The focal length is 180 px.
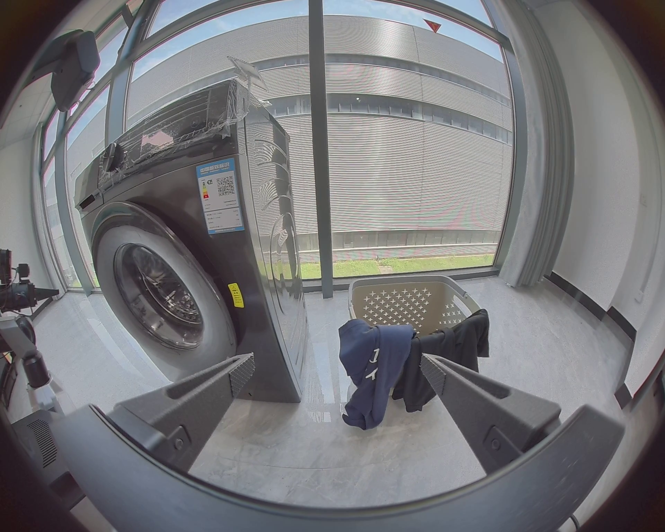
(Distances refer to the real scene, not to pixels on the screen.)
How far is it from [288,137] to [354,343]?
0.648 m

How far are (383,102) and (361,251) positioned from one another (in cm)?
91.0

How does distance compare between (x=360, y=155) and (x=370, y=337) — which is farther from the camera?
(x=360, y=155)

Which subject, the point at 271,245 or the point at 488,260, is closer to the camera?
the point at 271,245

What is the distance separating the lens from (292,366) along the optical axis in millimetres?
460

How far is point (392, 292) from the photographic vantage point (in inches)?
24.53

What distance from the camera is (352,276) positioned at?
1240 millimetres

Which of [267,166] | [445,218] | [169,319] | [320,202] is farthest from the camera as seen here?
[445,218]

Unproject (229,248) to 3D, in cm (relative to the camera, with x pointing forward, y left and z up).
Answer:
(27.2, 17.1, 2.9)

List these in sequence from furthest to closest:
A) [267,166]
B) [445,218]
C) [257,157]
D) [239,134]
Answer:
[445,218], [267,166], [257,157], [239,134]

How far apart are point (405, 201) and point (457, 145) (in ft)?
1.744

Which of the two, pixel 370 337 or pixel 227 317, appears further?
pixel 370 337

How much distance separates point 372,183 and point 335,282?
65.9 cm

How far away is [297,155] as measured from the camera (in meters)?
0.848

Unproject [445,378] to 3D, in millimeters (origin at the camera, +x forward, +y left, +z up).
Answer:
(75, -59, -59)

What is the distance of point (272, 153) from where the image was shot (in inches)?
13.98

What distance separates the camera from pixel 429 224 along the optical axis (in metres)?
1.109

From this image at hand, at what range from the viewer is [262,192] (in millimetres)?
306

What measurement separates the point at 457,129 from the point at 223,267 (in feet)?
4.644

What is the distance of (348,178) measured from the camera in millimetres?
960

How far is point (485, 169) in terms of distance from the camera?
940mm

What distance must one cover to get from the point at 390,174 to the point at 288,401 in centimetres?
119.5

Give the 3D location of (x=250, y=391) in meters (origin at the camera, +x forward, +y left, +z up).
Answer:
(0.482, 0.267, -0.409)
